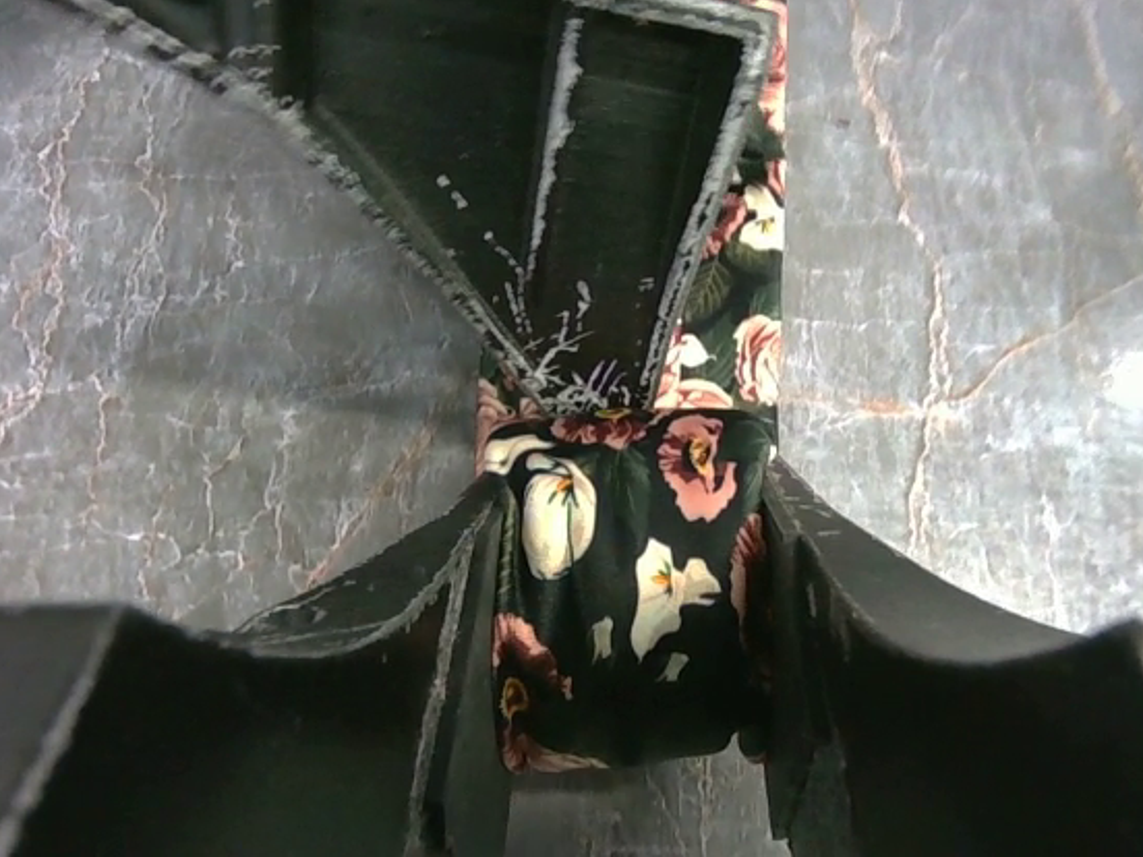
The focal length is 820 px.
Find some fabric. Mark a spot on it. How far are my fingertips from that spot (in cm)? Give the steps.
Where the fingertips would meet: at (642, 465), depth ≈ 14.9 cm
Fabric: at (632, 628), depth ≈ 11.0 cm
Ahead = object depth − fingertip depth = 11.0 − 14.9 = -3.9 cm
Right of the fingertips ≈ -0.1 cm
Down from the fingertips ≈ 1.7 cm
Total distance = √(ahead² + right² + down²) = √((-3.9)² + (-0.1)² + 1.7²) = 4.3 cm
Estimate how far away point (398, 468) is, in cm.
15.5
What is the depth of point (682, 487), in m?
0.118
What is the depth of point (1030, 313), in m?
0.190
